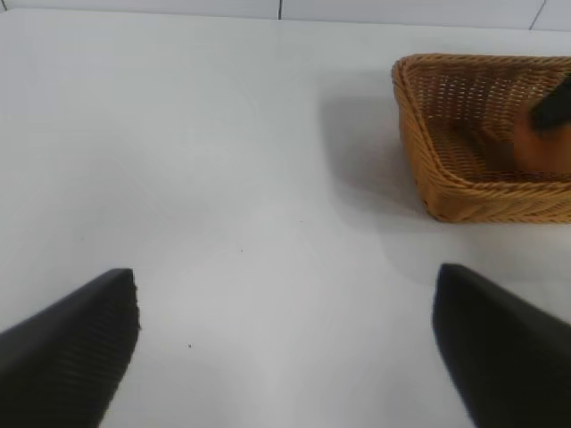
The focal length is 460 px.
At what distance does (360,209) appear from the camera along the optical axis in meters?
0.469

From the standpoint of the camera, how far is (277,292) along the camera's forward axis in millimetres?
397

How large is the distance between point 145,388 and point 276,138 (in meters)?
0.295

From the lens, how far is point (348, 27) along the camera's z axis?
0.692 m

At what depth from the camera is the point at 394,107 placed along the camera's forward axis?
582 mm

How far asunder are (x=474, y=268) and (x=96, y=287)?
1.292 ft

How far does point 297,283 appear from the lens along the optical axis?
1.325ft

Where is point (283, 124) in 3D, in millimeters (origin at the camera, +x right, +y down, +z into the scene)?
(-9, -91, 542)

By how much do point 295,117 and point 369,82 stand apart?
0.127 meters

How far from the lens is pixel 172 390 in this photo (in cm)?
33.6

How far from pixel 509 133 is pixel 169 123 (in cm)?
40.4

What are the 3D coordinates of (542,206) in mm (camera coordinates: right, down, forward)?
(232, 4, 428)

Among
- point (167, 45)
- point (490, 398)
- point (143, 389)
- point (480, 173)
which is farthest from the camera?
point (167, 45)

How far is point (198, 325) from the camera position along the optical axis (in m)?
0.371

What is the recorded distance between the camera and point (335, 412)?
33.6 centimetres

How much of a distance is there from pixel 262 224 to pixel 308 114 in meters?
0.177

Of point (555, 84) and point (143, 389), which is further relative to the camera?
point (555, 84)

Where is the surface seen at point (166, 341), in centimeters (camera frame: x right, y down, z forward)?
(-9.7, 10.9, 36.0)

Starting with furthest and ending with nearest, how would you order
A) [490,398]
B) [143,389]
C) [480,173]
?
[480,173], [143,389], [490,398]

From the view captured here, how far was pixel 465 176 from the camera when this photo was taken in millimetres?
501

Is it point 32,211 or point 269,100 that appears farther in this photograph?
point 269,100

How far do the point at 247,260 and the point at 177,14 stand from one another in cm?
42.8
